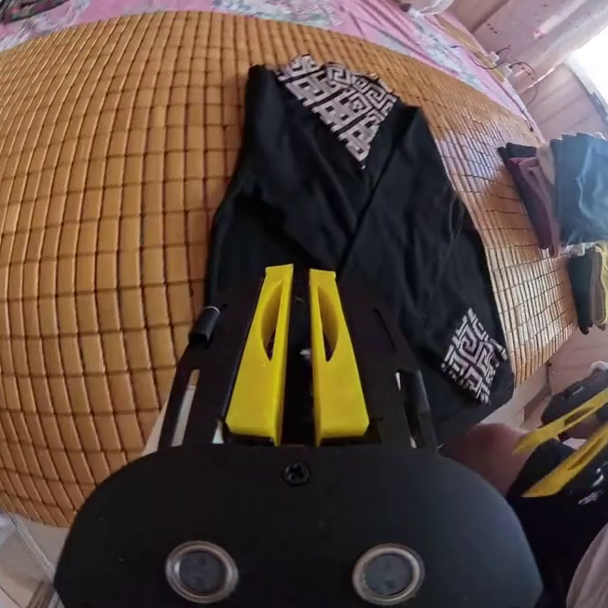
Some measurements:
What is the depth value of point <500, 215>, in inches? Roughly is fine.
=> 17 inches
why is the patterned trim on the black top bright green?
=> it's not green, it's black and whitish
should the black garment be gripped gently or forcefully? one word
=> gently
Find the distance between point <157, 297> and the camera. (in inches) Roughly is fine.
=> 9 inches
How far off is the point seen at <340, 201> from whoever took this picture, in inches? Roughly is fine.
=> 12 inches
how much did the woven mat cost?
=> can't tell from the photo
